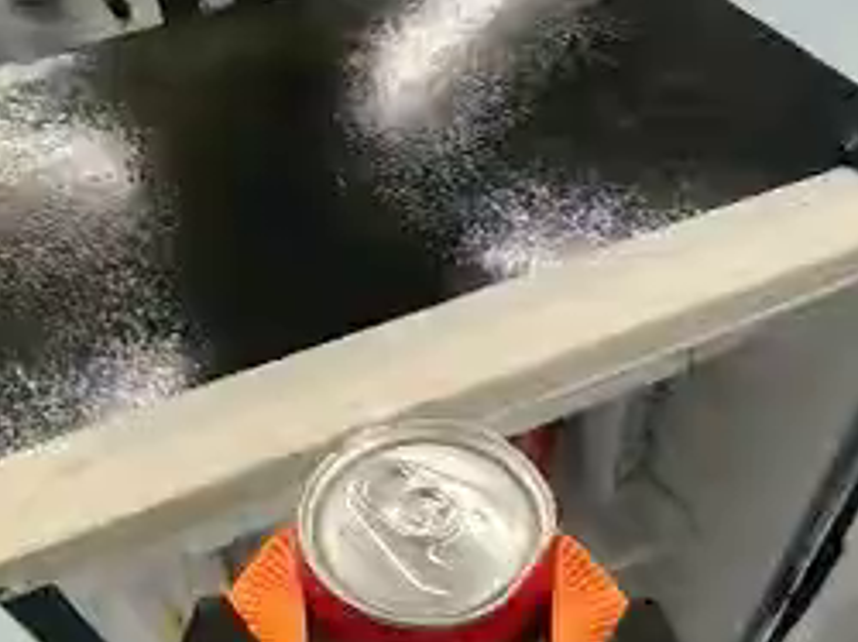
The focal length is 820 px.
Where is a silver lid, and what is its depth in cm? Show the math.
Pixel: (423, 520)
Opposite edges: (300, 523), (554, 523)
Size in pixels = 554 − 300 = 254 px
True size ≈ 5.2 cm
Depth = focal length × true size / size in pixels = 820 × 5.2 / 254 = 16.8 cm
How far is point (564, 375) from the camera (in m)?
0.336
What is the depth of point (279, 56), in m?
0.505
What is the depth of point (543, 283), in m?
0.356
